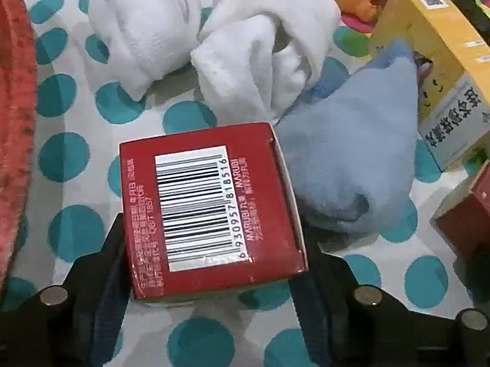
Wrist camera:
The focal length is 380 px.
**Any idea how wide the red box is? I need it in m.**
Roughly 0.045 m.

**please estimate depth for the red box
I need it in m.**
Roughly 0.095 m.

